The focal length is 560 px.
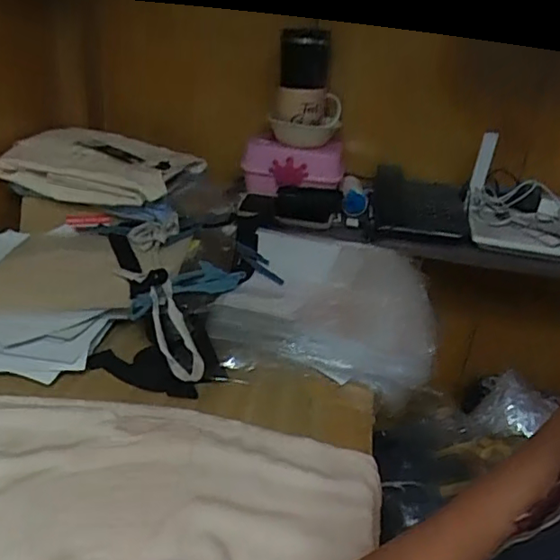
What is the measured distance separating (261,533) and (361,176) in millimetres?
729

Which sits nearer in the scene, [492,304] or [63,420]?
[63,420]

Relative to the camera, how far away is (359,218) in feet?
3.173

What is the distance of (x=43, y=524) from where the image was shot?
45.7 cm

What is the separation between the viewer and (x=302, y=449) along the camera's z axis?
560 millimetres

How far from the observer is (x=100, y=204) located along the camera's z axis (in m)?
0.878

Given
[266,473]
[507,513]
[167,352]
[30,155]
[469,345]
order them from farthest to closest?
[469,345], [30,155], [167,352], [266,473], [507,513]

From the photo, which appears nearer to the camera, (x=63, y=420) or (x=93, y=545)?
(x=93, y=545)

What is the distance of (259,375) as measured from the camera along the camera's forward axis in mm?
652

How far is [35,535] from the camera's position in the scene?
0.448 m

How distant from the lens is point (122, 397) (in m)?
0.613

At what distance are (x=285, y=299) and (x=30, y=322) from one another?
311mm

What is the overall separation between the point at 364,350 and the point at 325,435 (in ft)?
0.359

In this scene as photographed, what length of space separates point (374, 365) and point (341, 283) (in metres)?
0.153

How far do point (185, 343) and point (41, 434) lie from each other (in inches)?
7.31

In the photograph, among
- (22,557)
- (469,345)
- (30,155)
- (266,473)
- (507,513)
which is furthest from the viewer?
(469,345)

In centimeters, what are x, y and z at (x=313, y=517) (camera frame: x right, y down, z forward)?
(3.0, 20.9, 49.2)

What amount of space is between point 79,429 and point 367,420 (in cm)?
30.0

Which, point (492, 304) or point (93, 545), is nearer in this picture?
point (93, 545)

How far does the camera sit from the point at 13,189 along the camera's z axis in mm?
879

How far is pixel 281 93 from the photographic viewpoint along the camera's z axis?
94.8 centimetres

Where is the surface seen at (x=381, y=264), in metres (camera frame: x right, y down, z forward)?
(0.144, -0.022, 0.797)

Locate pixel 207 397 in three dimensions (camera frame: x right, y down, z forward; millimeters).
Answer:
(-80, 130, 618)
